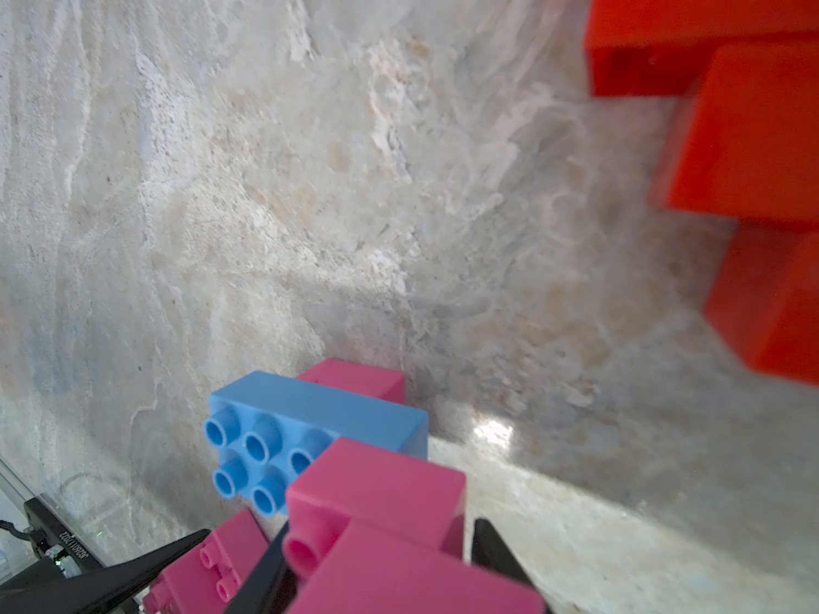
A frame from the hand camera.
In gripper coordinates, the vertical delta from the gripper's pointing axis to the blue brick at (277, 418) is 2.5 cm up.
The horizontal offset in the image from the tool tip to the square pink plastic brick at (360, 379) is 1.2 cm to the left.
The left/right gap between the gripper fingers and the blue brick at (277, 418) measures 3.2 cm to the left.
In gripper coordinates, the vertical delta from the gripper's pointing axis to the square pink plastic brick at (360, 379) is 1.9 cm up.
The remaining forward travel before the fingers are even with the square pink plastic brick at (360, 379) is 4.0 cm.
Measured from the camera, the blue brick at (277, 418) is 9.7 cm away.
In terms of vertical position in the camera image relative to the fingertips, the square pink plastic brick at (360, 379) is further up.
